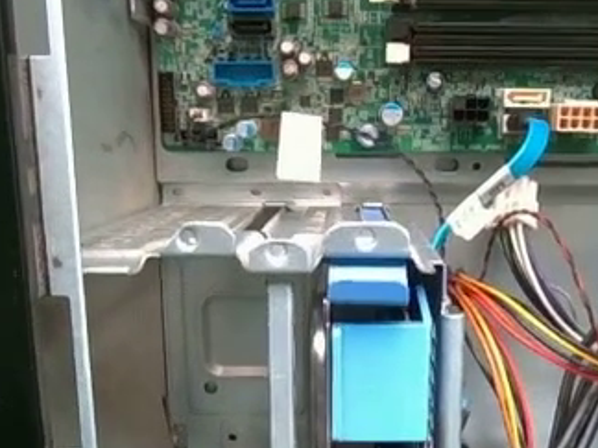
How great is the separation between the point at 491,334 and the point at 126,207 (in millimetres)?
132

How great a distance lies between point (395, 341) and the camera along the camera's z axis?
15.4 centimetres

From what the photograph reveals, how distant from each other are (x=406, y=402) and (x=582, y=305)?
18.0 cm

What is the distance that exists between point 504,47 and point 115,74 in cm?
14.2

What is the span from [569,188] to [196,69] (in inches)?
6.21

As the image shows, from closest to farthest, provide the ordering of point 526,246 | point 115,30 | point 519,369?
1. point 115,30
2. point 526,246
3. point 519,369

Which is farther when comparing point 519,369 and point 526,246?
point 519,369

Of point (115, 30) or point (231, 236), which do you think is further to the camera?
point (115, 30)

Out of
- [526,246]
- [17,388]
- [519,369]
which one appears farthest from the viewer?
[519,369]

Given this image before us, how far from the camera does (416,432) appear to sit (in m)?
0.156

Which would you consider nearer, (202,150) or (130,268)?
(130,268)

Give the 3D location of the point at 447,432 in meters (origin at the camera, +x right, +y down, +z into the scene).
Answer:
(0.035, 0.049, 0.166)

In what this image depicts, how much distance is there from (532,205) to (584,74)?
0.175 ft

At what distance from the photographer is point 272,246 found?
152mm

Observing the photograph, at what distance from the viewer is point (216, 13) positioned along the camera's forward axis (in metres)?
0.288

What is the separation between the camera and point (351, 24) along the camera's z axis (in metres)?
0.285

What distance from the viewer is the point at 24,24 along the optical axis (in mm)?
140

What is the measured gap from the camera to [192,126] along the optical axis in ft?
0.962

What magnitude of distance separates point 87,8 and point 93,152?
0.042 metres

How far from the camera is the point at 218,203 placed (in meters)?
0.304

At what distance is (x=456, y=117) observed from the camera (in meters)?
0.281

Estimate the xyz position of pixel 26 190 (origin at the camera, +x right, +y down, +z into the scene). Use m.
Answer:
(-0.050, -0.006, 0.141)

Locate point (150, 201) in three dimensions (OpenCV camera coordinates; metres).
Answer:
(-0.058, -0.008, 0.293)
